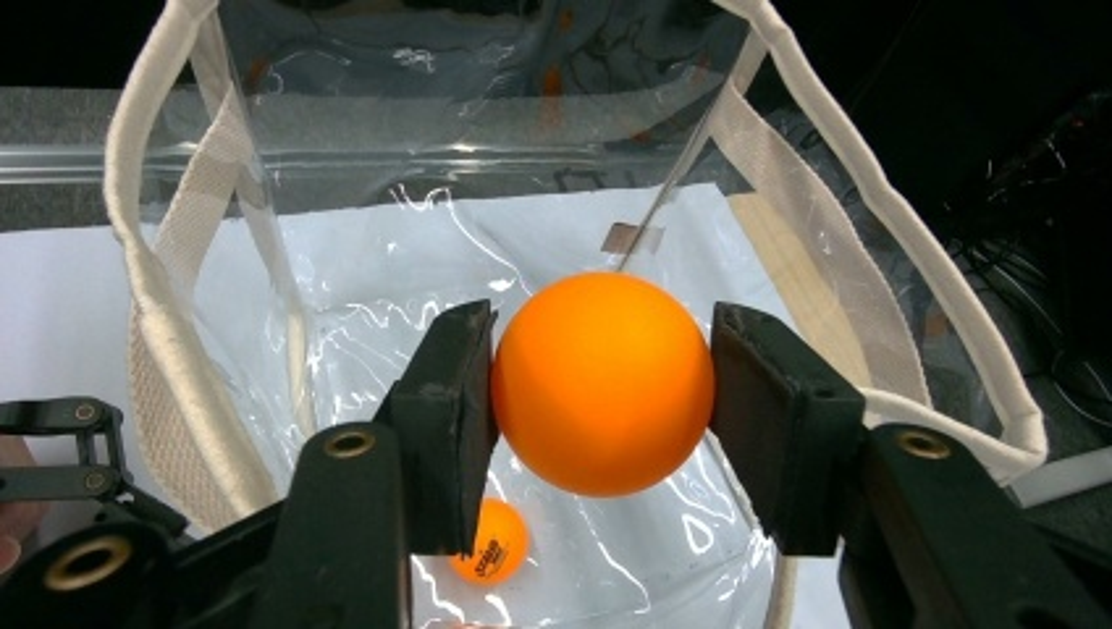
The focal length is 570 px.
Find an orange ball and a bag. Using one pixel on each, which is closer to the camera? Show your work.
Orange ball: at (499, 554), depth ≈ 26.5 cm
Bag: at (447, 153), depth ≈ 32.6 cm
Compare the depths: 26.5 < 32.6
Answer: orange ball
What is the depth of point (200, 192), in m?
0.18
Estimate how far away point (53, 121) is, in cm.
110.8
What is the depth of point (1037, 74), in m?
1.10
